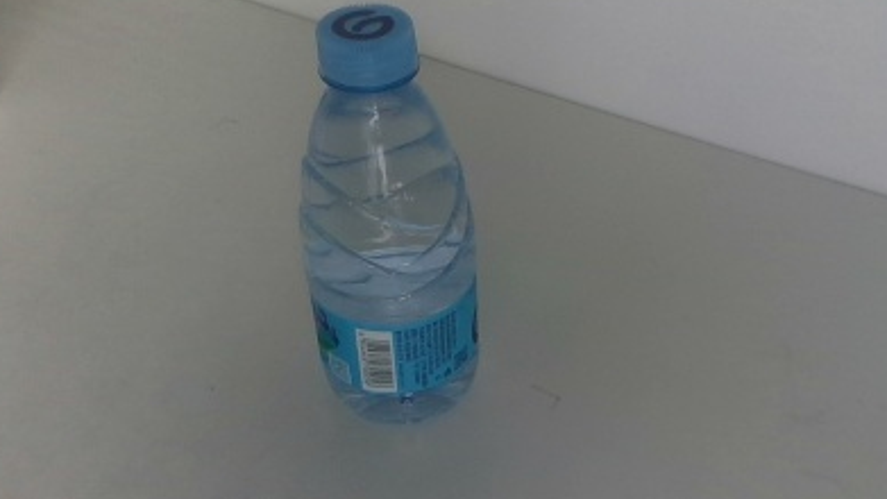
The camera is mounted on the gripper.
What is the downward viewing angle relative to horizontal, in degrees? 39 degrees
